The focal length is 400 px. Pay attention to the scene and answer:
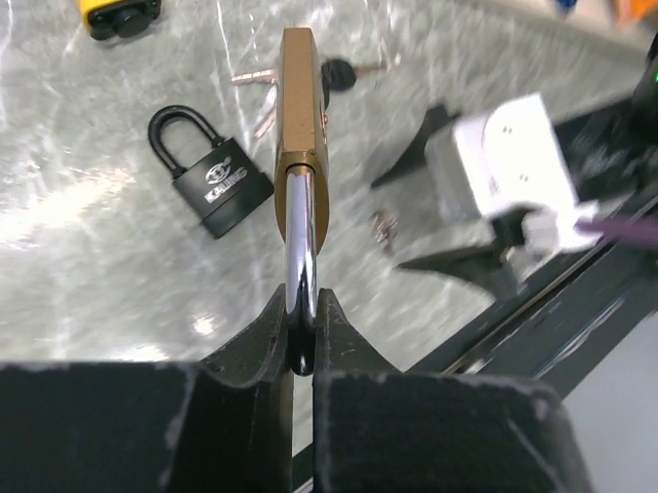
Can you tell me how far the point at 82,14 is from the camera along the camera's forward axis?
0.751 ft

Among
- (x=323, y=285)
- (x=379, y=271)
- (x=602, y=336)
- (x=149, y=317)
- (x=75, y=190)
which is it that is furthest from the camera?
(x=602, y=336)

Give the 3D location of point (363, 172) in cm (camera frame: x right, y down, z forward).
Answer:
(3.0, -6.5, 33.9)

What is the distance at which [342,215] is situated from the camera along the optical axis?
334 mm

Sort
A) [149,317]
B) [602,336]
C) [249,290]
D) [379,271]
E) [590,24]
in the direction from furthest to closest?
[602,336], [590,24], [379,271], [249,290], [149,317]

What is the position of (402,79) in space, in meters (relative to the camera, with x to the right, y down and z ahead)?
(0.065, -0.148, 0.350)

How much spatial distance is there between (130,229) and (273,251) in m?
0.102

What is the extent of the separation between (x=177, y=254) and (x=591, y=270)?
45.8cm

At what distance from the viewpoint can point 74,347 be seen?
0.260 metres

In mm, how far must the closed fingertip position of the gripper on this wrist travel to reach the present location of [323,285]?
182

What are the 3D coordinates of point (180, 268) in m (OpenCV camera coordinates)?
(-0.104, 0.014, 0.284)

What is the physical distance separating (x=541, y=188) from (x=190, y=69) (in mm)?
238

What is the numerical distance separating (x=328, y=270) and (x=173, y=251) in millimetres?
121

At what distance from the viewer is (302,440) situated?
55 millimetres

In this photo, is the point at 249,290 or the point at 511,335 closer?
the point at 249,290

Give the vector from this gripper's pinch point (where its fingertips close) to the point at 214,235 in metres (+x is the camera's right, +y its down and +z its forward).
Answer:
(-0.070, -0.027, 0.121)

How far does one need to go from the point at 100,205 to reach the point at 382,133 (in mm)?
225

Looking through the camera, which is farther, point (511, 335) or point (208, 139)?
point (511, 335)

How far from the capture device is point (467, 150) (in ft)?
0.517

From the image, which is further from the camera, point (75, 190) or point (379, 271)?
point (379, 271)

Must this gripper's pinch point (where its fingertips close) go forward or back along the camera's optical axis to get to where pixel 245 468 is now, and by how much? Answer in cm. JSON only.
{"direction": "back", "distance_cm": 9.3}

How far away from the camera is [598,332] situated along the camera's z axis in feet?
1.567

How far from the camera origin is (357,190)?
33.8 cm

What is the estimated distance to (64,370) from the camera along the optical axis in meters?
0.036

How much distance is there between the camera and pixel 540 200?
0.161 m

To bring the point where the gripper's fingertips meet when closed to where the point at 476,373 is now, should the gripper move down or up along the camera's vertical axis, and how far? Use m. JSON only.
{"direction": "down", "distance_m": 0.108}

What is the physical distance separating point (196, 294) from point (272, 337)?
20.9 cm
